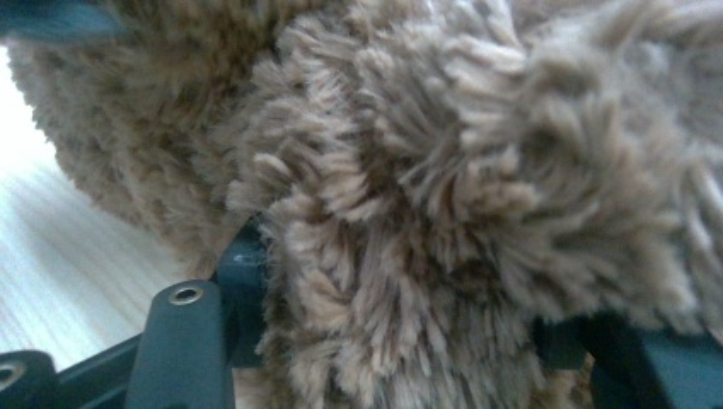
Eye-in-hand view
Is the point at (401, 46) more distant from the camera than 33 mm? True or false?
true
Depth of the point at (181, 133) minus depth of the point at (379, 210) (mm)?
around 26 mm
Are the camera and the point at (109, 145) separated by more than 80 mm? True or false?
true
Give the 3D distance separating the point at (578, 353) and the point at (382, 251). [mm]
around 41 mm
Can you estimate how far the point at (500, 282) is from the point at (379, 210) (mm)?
around 25 mm
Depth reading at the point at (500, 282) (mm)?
around 64 mm
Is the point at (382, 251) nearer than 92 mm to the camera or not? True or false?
true
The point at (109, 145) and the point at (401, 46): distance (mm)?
around 93 mm
